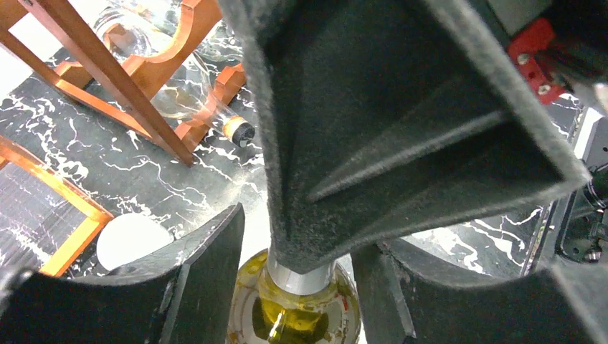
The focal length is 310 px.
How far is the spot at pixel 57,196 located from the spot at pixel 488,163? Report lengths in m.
It's about 0.469 metres.
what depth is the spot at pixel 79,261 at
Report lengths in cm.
Maybe 35.2 centimetres.
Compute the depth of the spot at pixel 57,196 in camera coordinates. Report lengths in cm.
Maybe 38.4 centimetres.
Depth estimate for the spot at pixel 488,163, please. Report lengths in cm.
6.3 centimetres or so.
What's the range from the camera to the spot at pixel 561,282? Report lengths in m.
About 0.033 metres from the camera.
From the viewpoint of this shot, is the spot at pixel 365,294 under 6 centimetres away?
No
